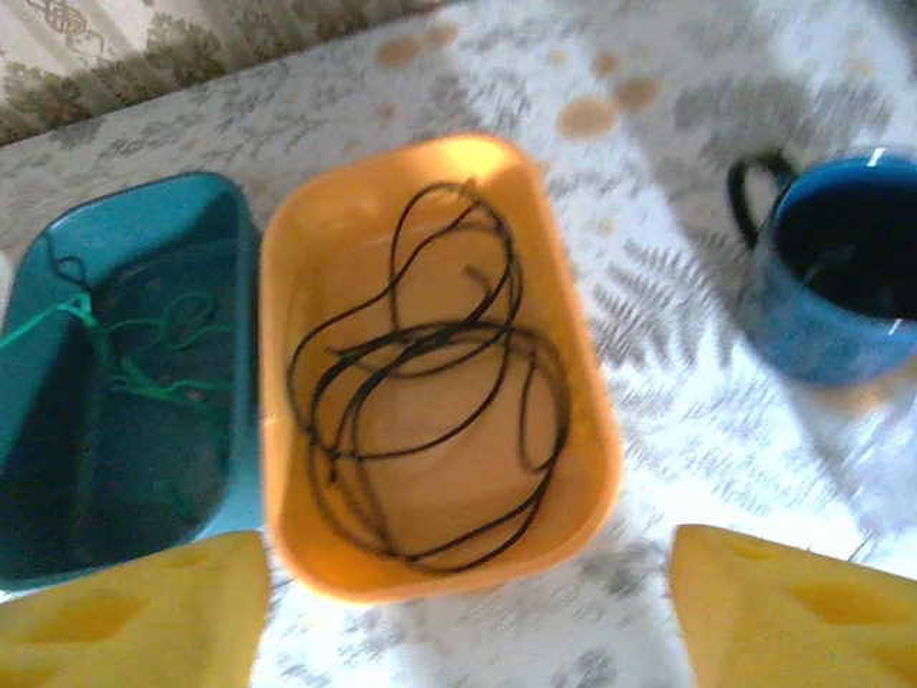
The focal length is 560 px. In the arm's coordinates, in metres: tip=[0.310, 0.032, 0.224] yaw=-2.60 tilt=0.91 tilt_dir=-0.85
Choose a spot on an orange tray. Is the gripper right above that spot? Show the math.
Orange tray: pixel (401, 156)
Spot straight below the gripper: (561, 594)
Error right in the image ≈ -0.068 m
Error up in the image ≈ 0.240 m
Image right, in the arm's axes = (cos(yaw), sin(yaw)) = (cos(-2.60), sin(-2.60)) = (-0.857, -0.516)
Image up, in the arm's axes = (-sin(yaw), cos(yaw)) = (0.516, -0.857)
Move = error right × image right + error up × image up = -0.068 × (-0.857, -0.516) + 0.240 × (0.516, -0.857) = (0.182, -0.171) m
Target = tip + move = (0.310, 0.032) + (0.182, -0.171) = (0.492, -0.139) m
Distance to move = √(0.182² + (-0.171)²) = 0.250 m
Lined up (within 0.02 m)? 0.250 ≥ 0.02, so no
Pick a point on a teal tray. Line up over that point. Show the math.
Teal tray: pixel (129, 201)
Spot straight below the gripper: (561, 594)
Error right in the image ≈ -0.258 m
Error up in the image ≈ 0.243 m
Image right, in the arm's axes = (cos(yaw), sin(yaw)) = (cos(-2.60), sin(-2.60)) = (-0.857, -0.516)
Image up, in the arm's axes = (-sin(yaw), cos(yaw)) = (0.516, -0.857)
Move = error right × image right + error up × image up = -0.258 × (-0.857, -0.516) + 0.243 × (0.516, -0.857) = (0.346, -0.075) m
Target = tip + move = (0.310, 0.032) + (0.346, -0.075) = (0.656, -0.043) m
Distance to move = √(0.346² + (-0.075)²) = 0.354 m
Lined up before moving (within 0.02 m)? 0.354 ≥ 0.02, so no
